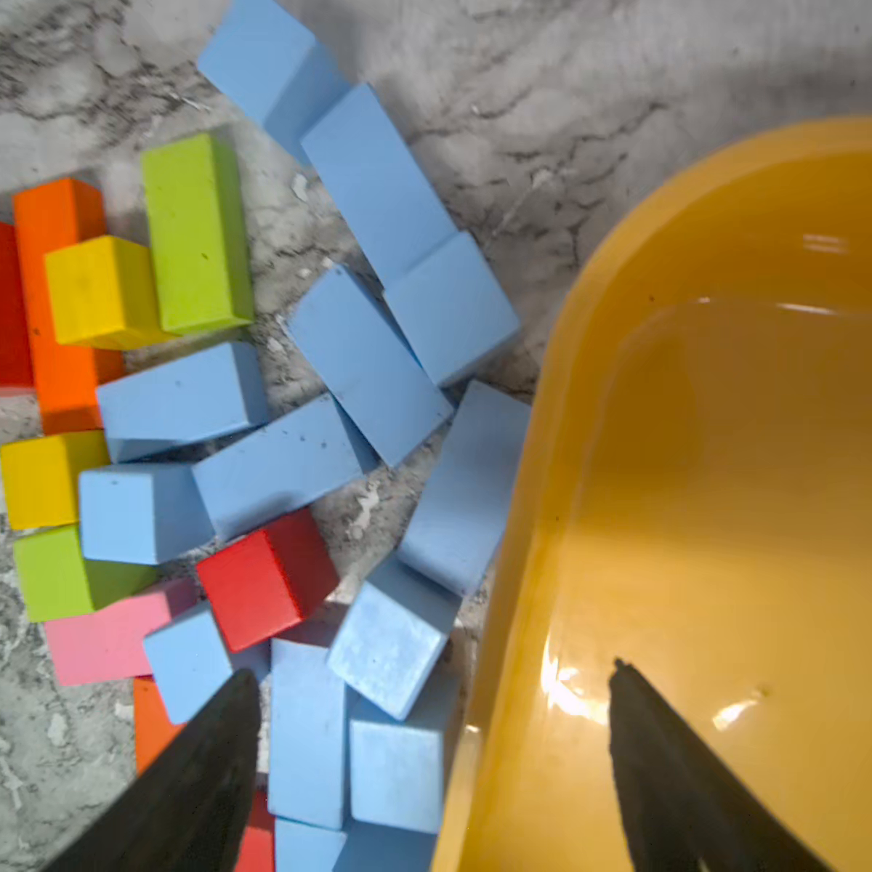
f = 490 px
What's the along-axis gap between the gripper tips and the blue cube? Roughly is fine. 42 millimeters
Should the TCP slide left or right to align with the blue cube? left
